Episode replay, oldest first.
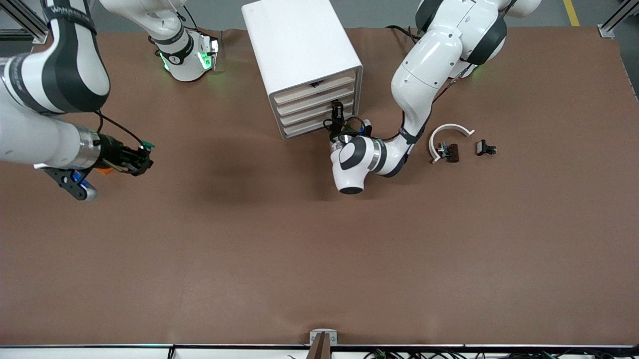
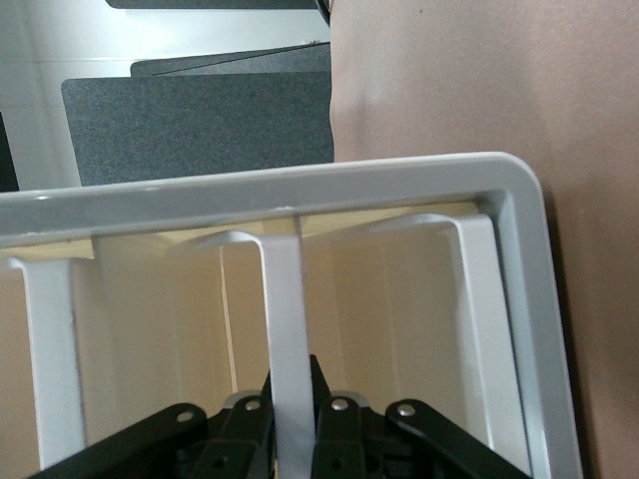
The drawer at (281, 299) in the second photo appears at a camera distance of 11.5 centimetres.
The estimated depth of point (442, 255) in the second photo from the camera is 14.5 centimetres.
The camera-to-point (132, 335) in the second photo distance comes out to 14.4 centimetres.
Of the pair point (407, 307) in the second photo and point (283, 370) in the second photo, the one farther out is point (407, 307) in the second photo.
